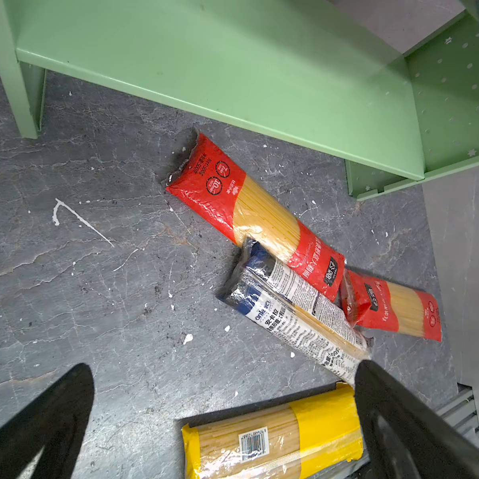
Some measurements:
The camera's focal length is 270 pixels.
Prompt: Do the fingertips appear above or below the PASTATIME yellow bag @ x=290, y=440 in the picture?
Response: above

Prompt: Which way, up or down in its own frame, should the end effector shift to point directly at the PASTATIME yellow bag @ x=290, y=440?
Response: down

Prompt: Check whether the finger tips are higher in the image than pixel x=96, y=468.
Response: yes

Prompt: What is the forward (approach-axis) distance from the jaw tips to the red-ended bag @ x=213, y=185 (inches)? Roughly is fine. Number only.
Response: 10

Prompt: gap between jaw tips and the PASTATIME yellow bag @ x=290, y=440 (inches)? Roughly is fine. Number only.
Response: 12

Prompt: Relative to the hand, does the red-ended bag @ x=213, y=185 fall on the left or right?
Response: left

